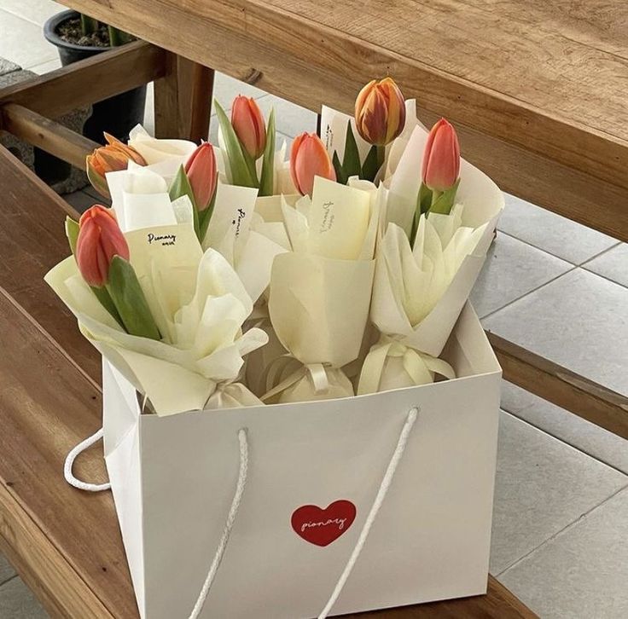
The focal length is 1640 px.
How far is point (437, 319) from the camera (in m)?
1.399
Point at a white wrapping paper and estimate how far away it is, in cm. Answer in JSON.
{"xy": [324, 286], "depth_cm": 139.5}
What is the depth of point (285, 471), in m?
1.383
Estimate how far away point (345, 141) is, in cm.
149.5
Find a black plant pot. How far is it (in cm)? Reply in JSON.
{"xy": [101, 112], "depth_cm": 265.5}
